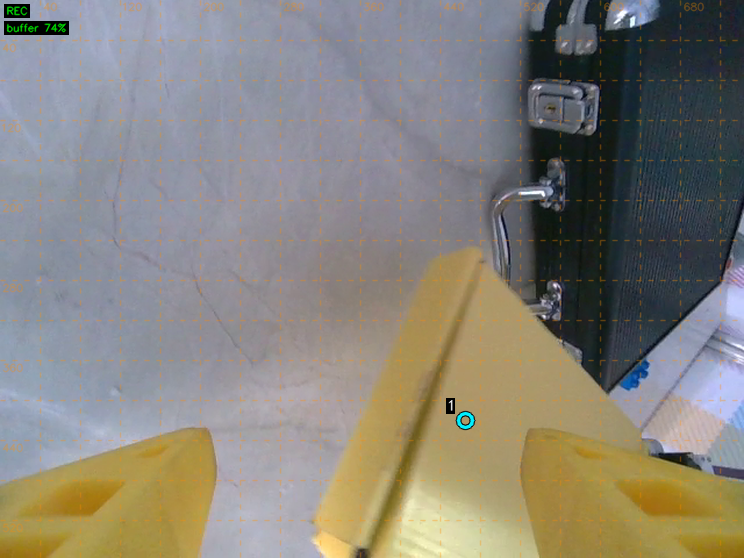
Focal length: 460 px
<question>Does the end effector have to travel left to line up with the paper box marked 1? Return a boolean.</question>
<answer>False</answer>
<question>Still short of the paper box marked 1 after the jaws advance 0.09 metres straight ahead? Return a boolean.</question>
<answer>False</answer>
